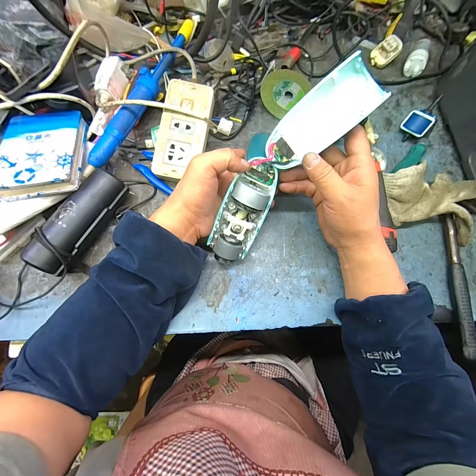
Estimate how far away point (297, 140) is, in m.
0.262
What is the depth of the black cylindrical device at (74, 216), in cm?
32.0
